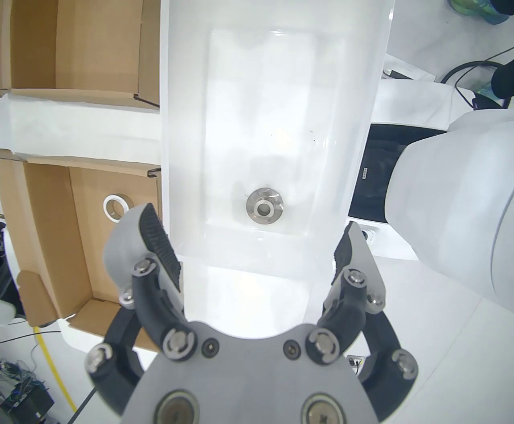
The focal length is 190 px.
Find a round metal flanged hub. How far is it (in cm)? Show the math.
Pixel: (265, 205)
Edges: (251, 193), (277, 219)
Span in pixels = √((277 - 251)² + (219 - 193)²) = 37 px
Physical span ≈ 5.4 cm
Depth = focal length · physical span / span in pixels = 190 · 5.4 / 37 = 27.7 cm
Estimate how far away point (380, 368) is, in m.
0.060
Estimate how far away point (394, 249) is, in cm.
66.7
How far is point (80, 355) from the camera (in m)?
1.646
